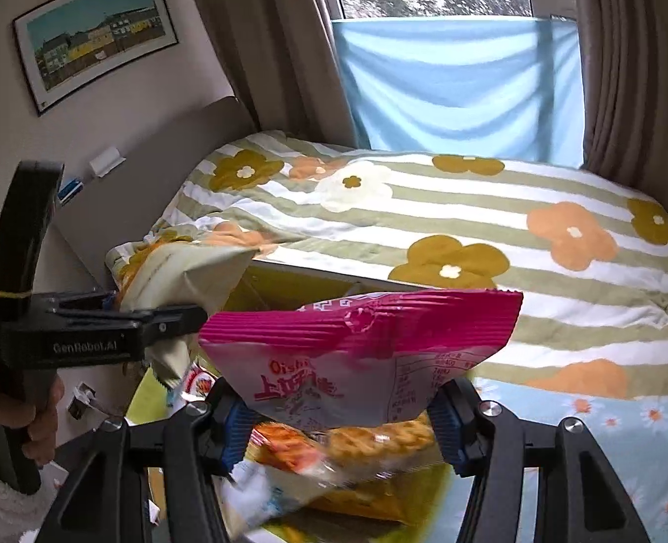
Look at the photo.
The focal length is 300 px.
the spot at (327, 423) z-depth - 10cm.
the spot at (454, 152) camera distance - 126cm.
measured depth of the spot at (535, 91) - 89cm.
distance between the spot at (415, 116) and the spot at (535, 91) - 58cm.
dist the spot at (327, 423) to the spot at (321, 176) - 109cm.
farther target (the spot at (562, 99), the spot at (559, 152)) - The spot at (559, 152).
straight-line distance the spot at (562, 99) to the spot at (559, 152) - 25cm.
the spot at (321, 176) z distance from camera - 111cm.
